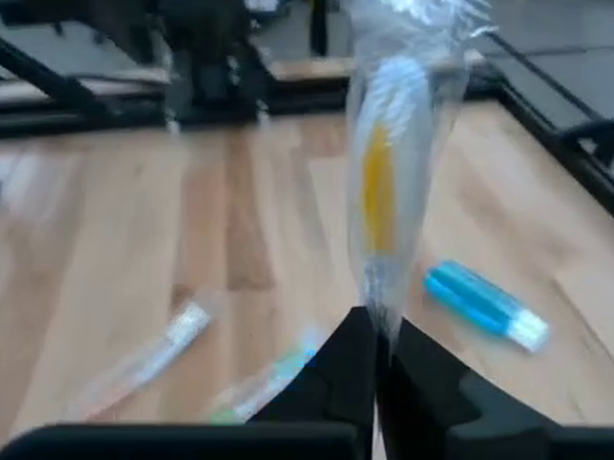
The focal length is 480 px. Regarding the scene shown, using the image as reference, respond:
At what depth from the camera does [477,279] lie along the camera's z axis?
0.353 meters

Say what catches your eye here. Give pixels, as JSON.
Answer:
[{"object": "wrapped toothbrush", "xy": [383, 185]}]

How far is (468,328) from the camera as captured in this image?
0.344 meters

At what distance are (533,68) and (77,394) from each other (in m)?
3.219

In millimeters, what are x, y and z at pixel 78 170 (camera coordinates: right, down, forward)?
(-243, -64, 524)

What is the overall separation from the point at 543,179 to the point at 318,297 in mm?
285

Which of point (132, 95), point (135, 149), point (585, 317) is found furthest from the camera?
point (132, 95)

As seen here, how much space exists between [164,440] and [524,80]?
3.159m

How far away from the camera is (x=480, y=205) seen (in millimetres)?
457

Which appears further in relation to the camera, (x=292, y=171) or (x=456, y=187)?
(x=292, y=171)

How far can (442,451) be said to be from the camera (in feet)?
0.193

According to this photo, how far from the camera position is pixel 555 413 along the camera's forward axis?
29.0cm

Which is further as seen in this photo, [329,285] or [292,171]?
[292,171]

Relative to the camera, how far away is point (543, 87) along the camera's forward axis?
2704mm

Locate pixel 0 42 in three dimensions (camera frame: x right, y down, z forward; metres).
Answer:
(-0.320, -0.197, 0.520)

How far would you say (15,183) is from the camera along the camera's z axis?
50.6 centimetres

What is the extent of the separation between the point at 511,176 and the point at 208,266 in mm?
321

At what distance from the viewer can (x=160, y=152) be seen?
0.548 metres
